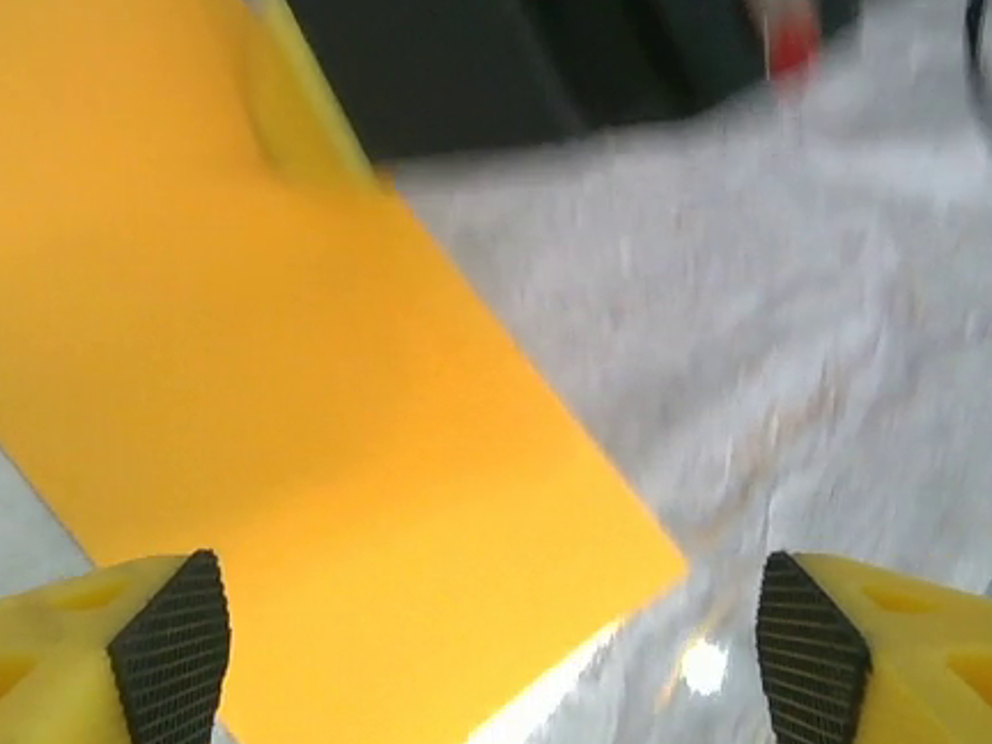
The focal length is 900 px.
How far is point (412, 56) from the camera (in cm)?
13.1
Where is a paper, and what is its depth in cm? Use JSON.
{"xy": [221, 357], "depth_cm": 19.5}
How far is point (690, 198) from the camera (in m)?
0.273
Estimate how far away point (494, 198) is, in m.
0.245
